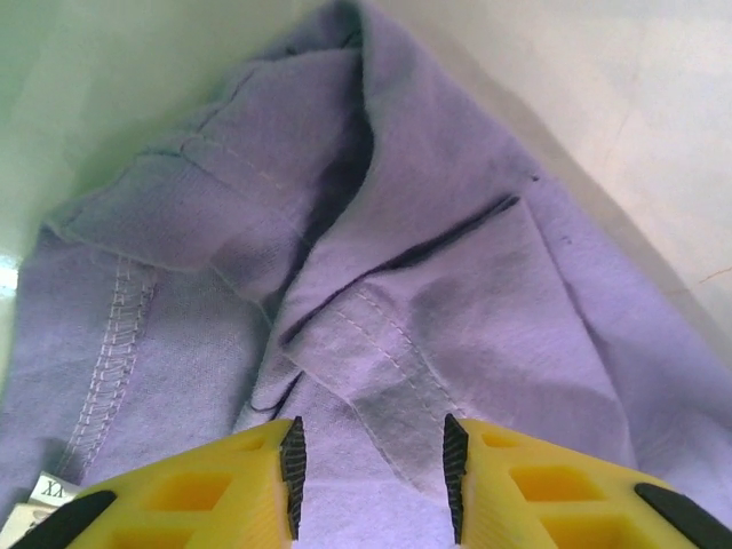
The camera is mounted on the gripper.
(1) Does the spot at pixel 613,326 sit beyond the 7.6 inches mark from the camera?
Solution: No.
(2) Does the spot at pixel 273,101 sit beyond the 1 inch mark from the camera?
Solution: Yes.
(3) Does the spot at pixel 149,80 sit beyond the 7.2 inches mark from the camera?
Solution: No.
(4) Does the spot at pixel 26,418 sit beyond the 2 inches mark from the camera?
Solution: Yes.
